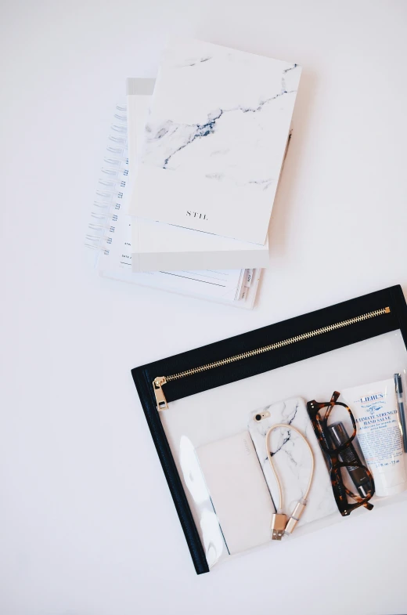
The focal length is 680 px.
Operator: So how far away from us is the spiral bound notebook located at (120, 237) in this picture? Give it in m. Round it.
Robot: 0.82 meters
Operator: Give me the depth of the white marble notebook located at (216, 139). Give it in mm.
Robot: 797 millimeters
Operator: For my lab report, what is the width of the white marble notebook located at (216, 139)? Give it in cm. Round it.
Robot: 17 centimeters
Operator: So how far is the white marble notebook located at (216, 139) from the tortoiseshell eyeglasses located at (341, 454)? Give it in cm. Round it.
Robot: 40 centimeters
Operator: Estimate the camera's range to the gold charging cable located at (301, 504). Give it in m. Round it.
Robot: 0.80 meters
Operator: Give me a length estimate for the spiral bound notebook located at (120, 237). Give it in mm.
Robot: 235 millimeters
